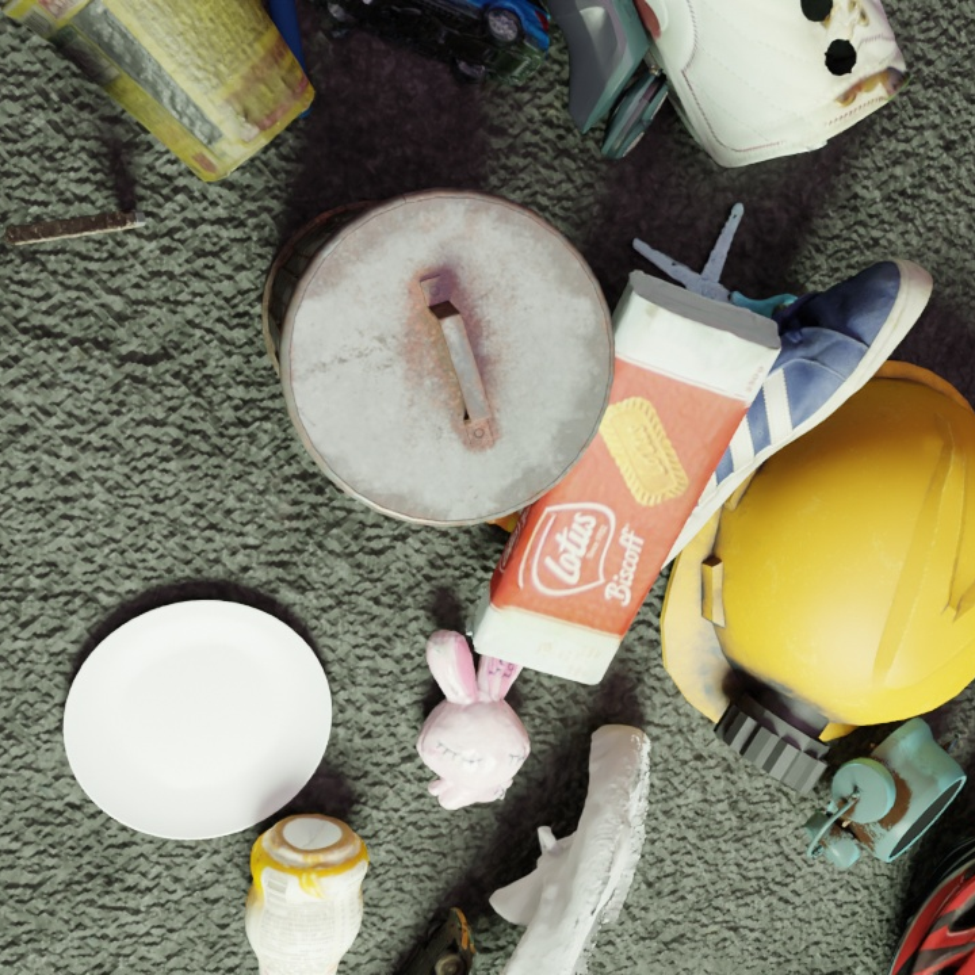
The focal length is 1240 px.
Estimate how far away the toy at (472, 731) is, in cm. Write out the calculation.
Opposite edges: (463, 634), (445, 809)
True span ≈ 9.8 cm
Span in pixels = √((463 - 445)² + (809 - 634)²) = 176 px
Depth = focal length × true span / span in pixels = 1240 × 9.8 / 176 = 69.0 cm
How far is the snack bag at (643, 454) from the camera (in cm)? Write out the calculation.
Opposite edges: (711, 300), (539, 672)
True span ≈ 20.4 cm
Span in pixels = √((711 - 539)² + (672 - 300)²) = 410 px
Depth = focal length × true span / span in pixels = 1240 × 20.4 / 410 = 61.7 cm
